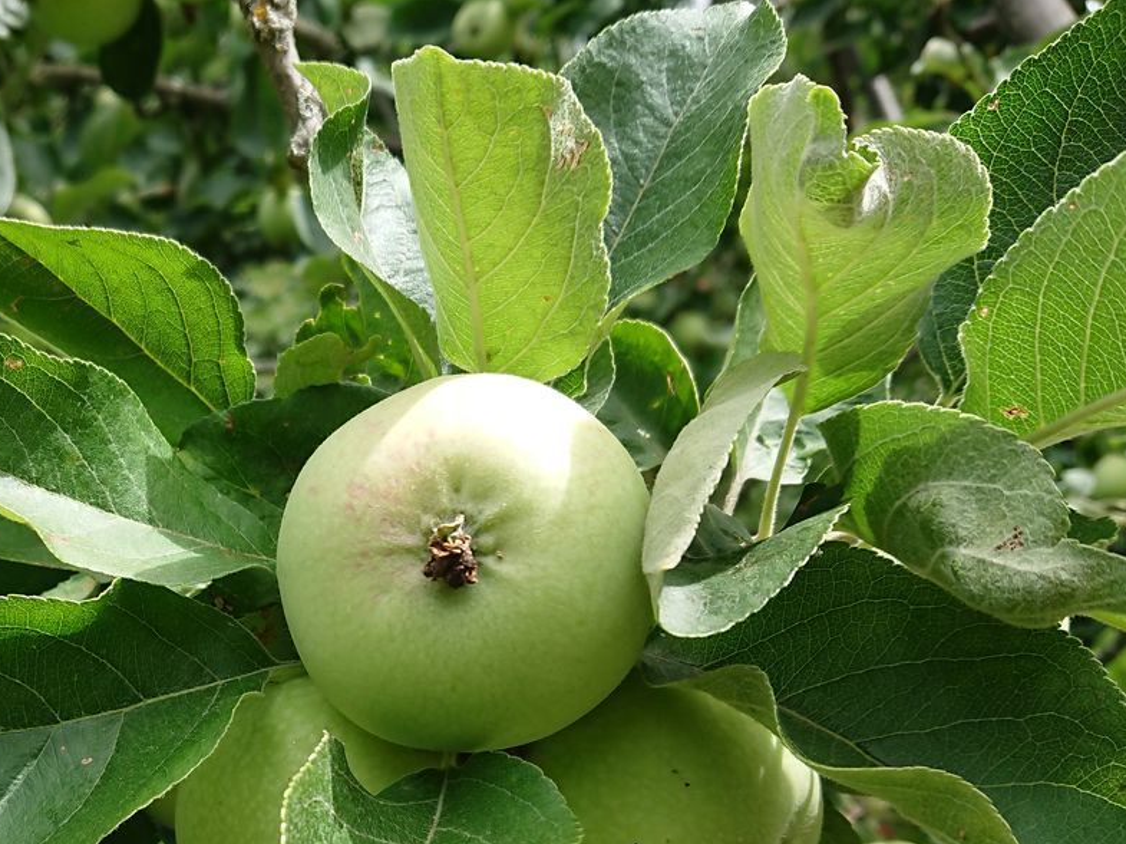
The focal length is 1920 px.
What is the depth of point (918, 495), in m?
0.29
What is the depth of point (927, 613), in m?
0.30
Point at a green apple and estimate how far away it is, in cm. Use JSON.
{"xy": [465, 564], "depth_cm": 28.8}
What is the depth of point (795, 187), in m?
0.28
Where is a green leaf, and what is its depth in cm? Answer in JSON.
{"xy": [26, 729], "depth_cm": 31.4}
